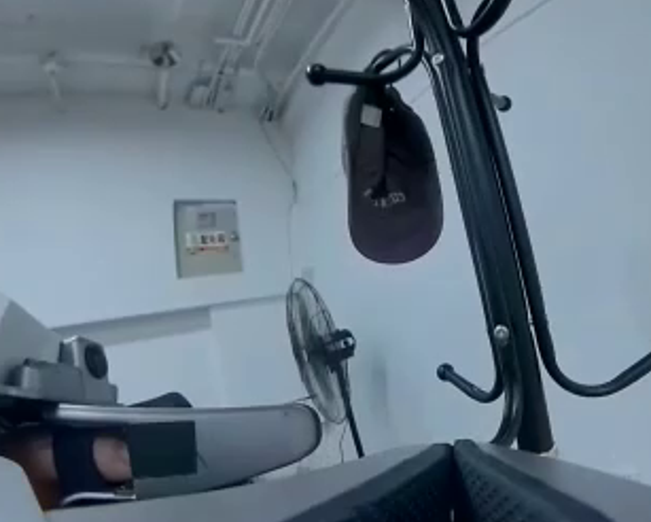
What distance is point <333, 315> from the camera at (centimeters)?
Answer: 234.8
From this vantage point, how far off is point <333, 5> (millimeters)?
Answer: 1923
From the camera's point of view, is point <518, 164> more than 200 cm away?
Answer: No
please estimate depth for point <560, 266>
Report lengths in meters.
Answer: 0.870
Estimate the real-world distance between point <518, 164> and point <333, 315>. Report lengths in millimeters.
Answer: 1669
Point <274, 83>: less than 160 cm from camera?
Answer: No
